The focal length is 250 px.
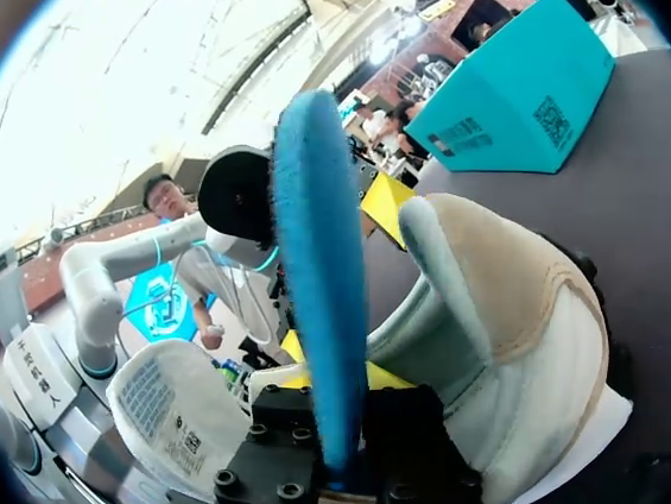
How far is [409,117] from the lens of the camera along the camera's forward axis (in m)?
1.99

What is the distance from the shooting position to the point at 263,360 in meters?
2.10

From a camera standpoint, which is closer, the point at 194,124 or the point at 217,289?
the point at 217,289

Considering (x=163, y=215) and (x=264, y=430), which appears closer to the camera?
(x=264, y=430)

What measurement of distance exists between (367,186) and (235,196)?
4.04 inches

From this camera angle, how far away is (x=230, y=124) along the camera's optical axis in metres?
5.23

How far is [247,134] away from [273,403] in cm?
691.1

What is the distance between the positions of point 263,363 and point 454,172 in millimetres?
2222

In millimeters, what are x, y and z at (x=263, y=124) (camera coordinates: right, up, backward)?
(-1938, 3402, -5837)

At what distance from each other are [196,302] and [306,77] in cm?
651.4

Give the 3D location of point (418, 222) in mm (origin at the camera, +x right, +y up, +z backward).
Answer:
(22, 8, -65)

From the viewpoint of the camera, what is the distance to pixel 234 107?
4988 mm

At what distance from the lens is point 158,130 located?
149.98 inches

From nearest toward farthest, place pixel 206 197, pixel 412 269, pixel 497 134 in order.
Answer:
pixel 206 197
pixel 497 134
pixel 412 269

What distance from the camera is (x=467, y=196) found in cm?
34.1

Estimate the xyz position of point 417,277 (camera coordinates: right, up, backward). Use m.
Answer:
(0.106, -0.032, -0.312)

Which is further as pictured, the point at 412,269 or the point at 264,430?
the point at 412,269

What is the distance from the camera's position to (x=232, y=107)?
4.94 metres

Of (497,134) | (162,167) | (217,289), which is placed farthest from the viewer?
(162,167)

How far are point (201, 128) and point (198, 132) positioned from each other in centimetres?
10.2

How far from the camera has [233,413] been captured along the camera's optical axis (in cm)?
9.7

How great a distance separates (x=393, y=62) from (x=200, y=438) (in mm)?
6942

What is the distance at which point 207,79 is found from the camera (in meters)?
3.89
